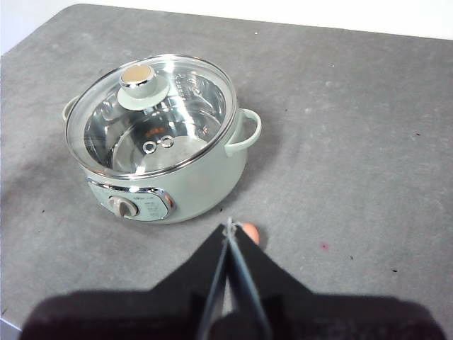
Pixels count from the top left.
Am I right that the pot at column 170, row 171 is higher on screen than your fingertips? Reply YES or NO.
YES
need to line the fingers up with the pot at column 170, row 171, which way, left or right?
left
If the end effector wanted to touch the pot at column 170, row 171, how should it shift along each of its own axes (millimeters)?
left by 72 mm; down by 67 mm; forward by 237 mm
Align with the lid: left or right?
left
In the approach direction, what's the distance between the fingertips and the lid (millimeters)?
approx. 400 mm
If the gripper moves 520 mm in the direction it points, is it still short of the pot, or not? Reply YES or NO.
NO
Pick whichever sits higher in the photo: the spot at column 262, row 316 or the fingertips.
the fingertips
